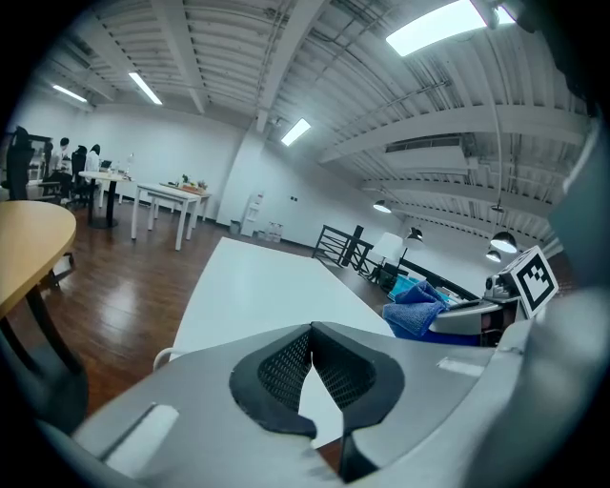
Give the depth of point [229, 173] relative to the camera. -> 323 centimeters
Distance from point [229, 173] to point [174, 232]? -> 203 centimeters
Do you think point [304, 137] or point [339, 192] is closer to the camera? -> point [304, 137]
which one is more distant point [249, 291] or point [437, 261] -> point [437, 261]
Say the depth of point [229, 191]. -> 326 centimeters
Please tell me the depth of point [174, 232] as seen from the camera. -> 207 centimeters
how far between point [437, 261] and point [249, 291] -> 548 centimeters
